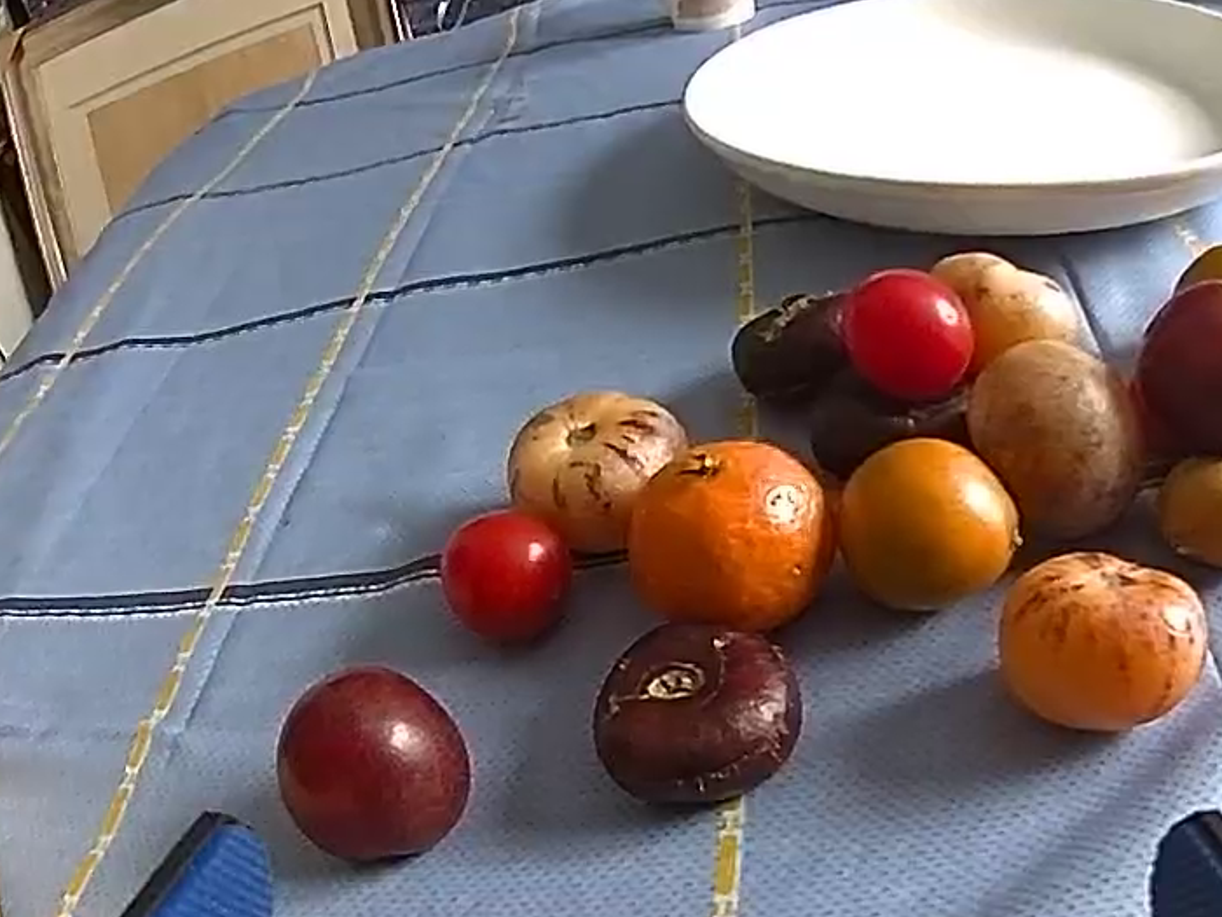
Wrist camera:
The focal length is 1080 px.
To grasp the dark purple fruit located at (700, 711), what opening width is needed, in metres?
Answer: 0.041 m
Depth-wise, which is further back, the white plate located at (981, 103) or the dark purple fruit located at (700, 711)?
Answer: the white plate
